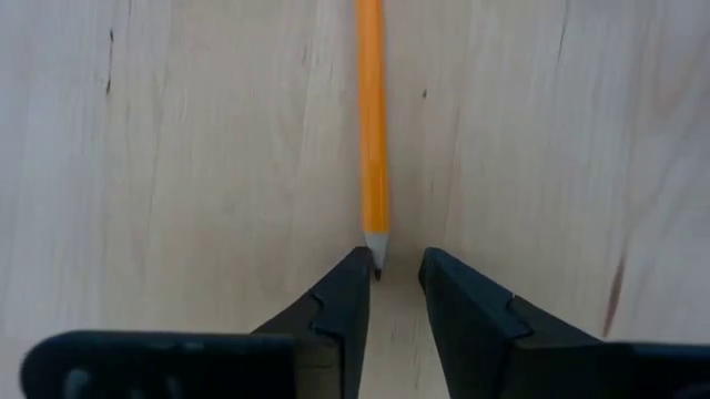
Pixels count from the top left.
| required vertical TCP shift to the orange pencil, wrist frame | 0.04 m up |
